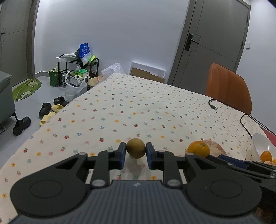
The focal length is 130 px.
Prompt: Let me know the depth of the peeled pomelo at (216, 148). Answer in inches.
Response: Around 7.8 inches.

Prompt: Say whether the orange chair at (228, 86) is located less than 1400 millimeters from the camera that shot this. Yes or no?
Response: Yes.

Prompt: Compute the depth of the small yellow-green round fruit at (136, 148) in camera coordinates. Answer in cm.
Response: Around 14.3 centimeters.

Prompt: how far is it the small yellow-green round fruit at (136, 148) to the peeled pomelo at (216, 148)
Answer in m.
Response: Around 0.161 meters.

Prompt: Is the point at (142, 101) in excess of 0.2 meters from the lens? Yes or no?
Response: Yes.

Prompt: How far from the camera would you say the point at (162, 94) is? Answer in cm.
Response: Around 39.0 centimeters.

